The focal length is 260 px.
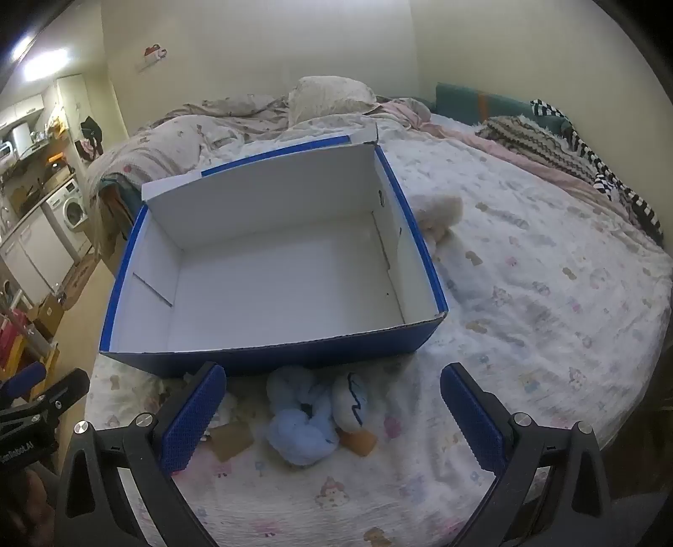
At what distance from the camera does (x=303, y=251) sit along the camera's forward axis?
36.0cm

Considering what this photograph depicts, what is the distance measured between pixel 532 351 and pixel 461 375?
0.24 m

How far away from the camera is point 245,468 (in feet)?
0.66

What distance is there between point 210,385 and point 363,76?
1.93 m

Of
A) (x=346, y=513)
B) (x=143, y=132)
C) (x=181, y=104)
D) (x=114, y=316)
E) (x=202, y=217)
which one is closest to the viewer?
(x=346, y=513)

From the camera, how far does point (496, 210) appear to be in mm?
431

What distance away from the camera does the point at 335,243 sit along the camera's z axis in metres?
0.36

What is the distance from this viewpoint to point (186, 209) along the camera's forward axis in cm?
31.7

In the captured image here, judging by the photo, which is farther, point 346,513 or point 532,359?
point 532,359

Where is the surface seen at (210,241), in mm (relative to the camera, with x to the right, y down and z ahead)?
(-204, -82, 384)

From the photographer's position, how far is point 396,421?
0.22m

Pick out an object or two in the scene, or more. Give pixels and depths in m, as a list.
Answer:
- blue plush (302, 429): 0.195 m
- cream plush (438, 211): 0.333 m

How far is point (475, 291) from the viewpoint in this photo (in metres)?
0.31

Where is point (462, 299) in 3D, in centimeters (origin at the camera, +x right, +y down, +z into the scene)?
(16.5, 1.0, 30.8)

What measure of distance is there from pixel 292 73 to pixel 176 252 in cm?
157.9

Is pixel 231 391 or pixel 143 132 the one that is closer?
pixel 231 391

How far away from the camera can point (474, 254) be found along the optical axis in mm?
349

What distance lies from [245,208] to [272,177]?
6.6 cm
